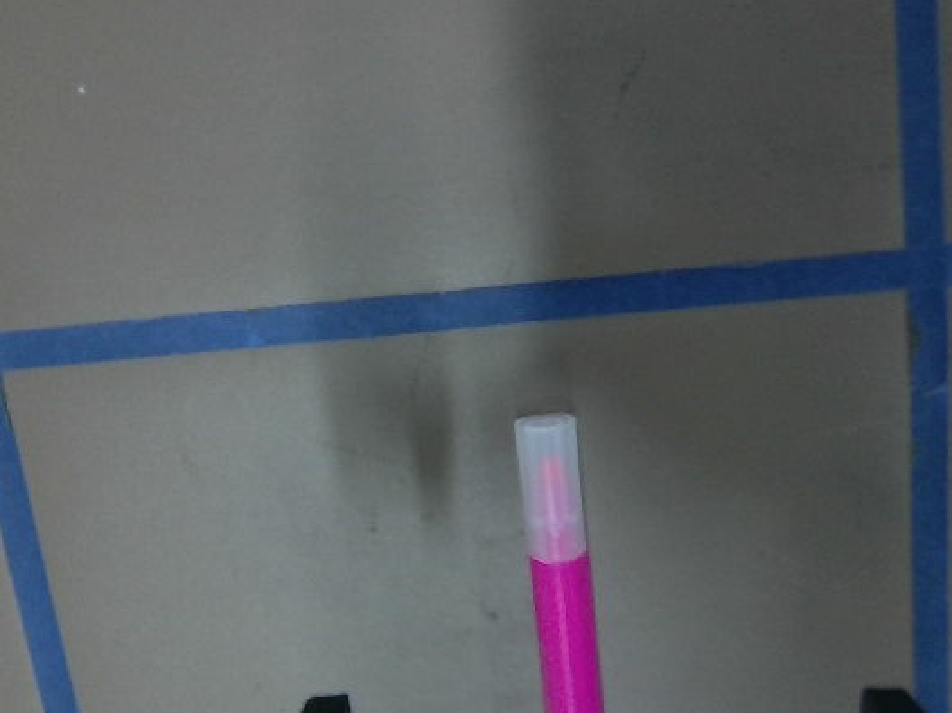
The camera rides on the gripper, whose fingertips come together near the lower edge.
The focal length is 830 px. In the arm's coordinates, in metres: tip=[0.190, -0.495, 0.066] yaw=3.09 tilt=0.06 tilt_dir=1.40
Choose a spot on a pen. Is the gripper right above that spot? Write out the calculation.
Pen: at (566, 697)
Spot straight below the gripper: (587, 594)
Gap right in the image ~ -0.007 m
Gap up in the image ~ -0.028 m
Image right, in the arm's axes = (cos(yaw), sin(yaw)) = (cos(3.09), sin(3.09)) = (-0.999, 0.052)
Image up, in the arm's axes = (-sin(yaw), cos(yaw)) = (-0.052, -0.999)
Move = gap right * image right + gap up * image up = -0.007 * (-0.999, 0.052) + (-0.028) * (-0.052, -0.999) = (0.008, 0.028) m
New position = tip + move = (0.190, -0.495) + (0.008, 0.028) = (0.198, -0.467) m
Distance to move = sqrt(0.008**2 + 0.028**2) = 0.029 m
Lined up (within 0.02 m)? 0.029 >= 0.02, so no
